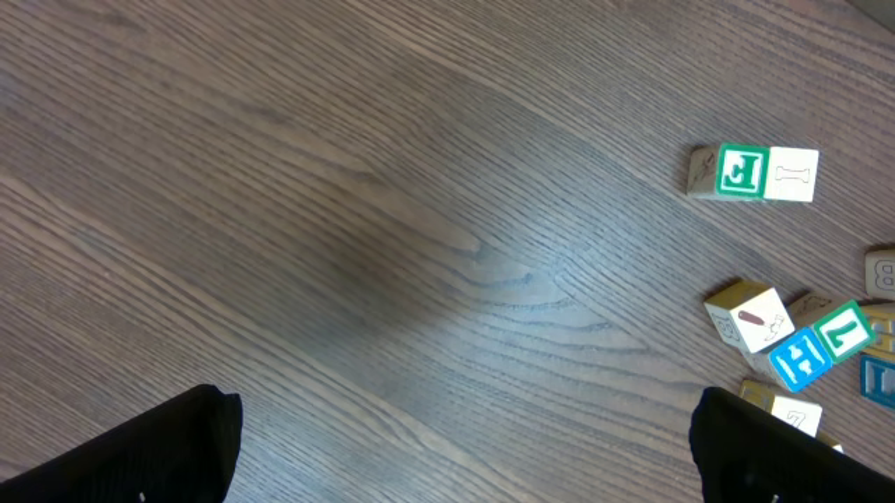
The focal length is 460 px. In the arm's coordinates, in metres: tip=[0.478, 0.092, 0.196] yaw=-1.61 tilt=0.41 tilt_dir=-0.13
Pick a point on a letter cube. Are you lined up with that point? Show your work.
Letter cube: pixel (747, 309)
Where the gripper would land: (435, 290)
Offset right in the picture ≈ 0.186 m
Offset up in the picture ≈ -0.006 m
Picture right, in the arm's axes = (cos(yaw), sin(yaw)) = (cos(-1.61), sin(-1.61)) = (-0.039, -0.999)
Picture up, in the arm's axes = (-sin(yaw), cos(yaw)) = (0.999, -0.039)
Move = offset right · picture right + offset up · picture up = 0.186 · (-0.039, -0.999) + (-0.006) · (0.999, -0.039) = (-0.013, -0.186) m
New position = tip + move = (0.478, 0.092) + (-0.013, -0.186) = (0.465, -0.094) m
Length of the move = √((-0.013)² + (-0.186)²) = 0.186 m
Lined up (within 0.02 m)? 0.186 ≥ 0.02, so no
